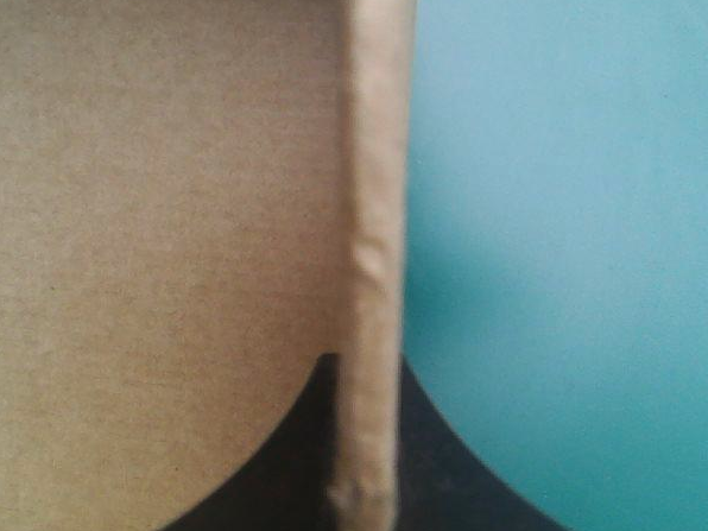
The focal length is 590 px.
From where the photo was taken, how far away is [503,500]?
0.072 meters

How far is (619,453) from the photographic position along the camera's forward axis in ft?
0.622

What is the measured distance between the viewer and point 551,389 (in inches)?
7.40

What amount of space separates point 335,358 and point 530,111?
0.110 metres

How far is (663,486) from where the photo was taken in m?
0.190

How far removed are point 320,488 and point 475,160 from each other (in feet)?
0.423

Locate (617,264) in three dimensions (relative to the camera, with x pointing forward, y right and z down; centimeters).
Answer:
(18.2, 8.1, 0.0)

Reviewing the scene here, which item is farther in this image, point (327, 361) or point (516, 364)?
point (516, 364)

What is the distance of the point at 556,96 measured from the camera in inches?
6.97

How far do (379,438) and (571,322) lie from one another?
0.363 feet

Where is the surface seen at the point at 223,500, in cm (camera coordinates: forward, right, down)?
(7.1, -1.5, 2.8)

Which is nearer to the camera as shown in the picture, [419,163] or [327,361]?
[327,361]

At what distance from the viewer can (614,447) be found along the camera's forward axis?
7.45 inches

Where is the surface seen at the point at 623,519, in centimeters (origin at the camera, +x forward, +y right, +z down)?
(19.2, 8.6, 8.1)

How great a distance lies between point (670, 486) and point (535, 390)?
0.052 meters

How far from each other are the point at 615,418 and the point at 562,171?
0.261 feet

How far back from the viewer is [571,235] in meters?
0.181

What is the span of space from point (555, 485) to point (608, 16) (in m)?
0.147

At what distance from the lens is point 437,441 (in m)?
0.087

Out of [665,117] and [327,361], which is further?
[665,117]

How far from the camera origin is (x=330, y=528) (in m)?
0.067
